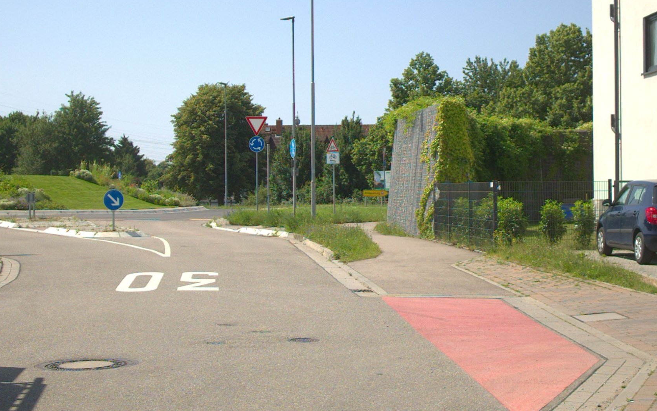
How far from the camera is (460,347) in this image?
12.7m

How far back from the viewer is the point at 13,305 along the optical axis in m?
17.2

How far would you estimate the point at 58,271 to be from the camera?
915 inches

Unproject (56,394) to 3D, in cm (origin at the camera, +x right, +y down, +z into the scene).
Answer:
(-193, 133, 950)

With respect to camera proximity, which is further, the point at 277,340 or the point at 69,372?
the point at 277,340

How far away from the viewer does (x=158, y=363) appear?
11.1 meters

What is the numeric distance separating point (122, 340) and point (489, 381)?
4107 millimetres

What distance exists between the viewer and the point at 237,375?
34.1 feet

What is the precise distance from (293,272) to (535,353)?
11.0 m

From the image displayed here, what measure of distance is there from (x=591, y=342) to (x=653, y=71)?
19697 mm

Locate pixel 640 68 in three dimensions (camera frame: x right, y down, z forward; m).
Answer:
(7.68, -3.37, 33.06)

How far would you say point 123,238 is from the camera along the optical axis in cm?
3409

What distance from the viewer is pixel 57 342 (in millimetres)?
12907

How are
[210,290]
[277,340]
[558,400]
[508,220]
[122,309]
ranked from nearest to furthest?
[558,400] < [277,340] < [122,309] < [210,290] < [508,220]

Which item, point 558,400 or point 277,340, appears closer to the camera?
point 558,400

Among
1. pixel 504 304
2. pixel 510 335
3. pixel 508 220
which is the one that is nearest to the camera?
pixel 510 335

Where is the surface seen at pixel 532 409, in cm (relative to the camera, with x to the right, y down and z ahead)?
(140, 139, 921)

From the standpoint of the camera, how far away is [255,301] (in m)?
17.2

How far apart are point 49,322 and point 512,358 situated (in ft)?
18.4

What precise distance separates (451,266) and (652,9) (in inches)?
430

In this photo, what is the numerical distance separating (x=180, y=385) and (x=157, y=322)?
15.7 ft

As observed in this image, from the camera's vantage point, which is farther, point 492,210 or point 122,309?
point 492,210

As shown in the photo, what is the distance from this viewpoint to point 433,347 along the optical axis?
12605 mm
